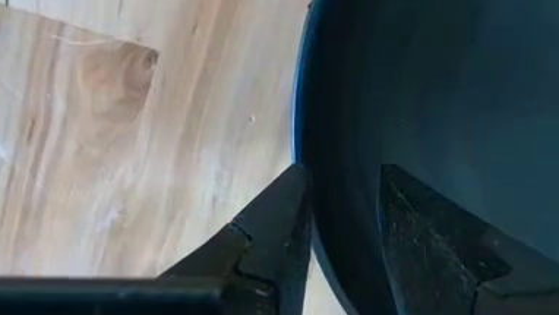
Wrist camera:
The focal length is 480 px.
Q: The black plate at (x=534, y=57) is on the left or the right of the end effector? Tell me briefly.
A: Right, I think.
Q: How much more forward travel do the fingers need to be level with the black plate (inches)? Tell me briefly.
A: 1.0 in ahead.
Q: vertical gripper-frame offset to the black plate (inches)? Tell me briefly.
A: Nudge it 0.9 in up.
